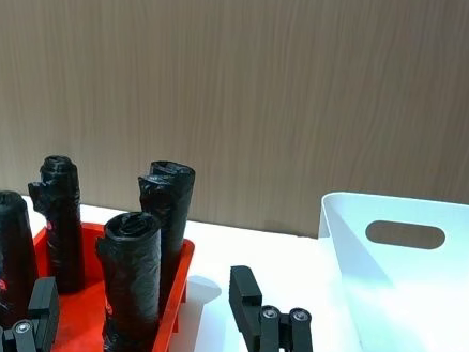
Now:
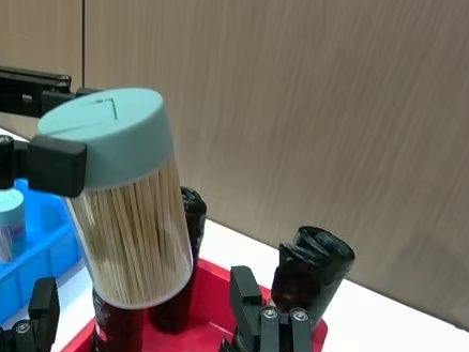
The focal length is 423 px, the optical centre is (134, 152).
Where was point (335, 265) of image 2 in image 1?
[182, 181]
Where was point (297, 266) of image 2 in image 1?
[155, 190]
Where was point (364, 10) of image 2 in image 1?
out of view
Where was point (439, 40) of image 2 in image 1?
[224, 12]
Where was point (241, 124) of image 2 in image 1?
[102, 112]
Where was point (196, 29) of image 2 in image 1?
[47, 38]
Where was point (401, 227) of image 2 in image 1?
[240, 164]
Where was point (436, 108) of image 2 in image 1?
[237, 64]
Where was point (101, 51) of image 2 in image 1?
out of view
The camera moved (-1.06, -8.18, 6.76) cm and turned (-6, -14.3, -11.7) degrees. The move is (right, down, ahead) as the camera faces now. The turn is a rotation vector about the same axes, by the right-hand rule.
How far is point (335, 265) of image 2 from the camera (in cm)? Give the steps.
Match in image 1: (182, 181)
Lens distortion: small
With the camera's turn undone = (182, 181) rotated by (6, 14.3, 11.7) degrees = (291, 158)
Shift in y = 158 − 265 = -107 px
Pixels from centre = 158 − 152 = 6 px
Depth = (focal length × move down − pixels from centre × move ahead) / shift = (423 × (-8.18) − 6 × 6.76) / (-107) = (-3460.14 − 40.56) / (-107) = -3500.7 / (-107) = 32.7 cm
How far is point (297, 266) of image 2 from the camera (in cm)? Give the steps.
Match in image 1: (155, 190)
Lens distortion: small
With the camera's turn undone = (155, 190) rotated by (6, 14.3, 11.7) degrees = (259, 161)
Shift in y = 161 − 266 = -105 px
Pixels from centre = 161 − 152 = 9 px
Depth = (focal length × move down − pixels from centre × move ahead) / shift = (423 × (-8.18) − 9 × 6.76) / (-105) = (-3460.14 − 60.84) / (-105) = -3520.98 / (-105) = 33.5 cm
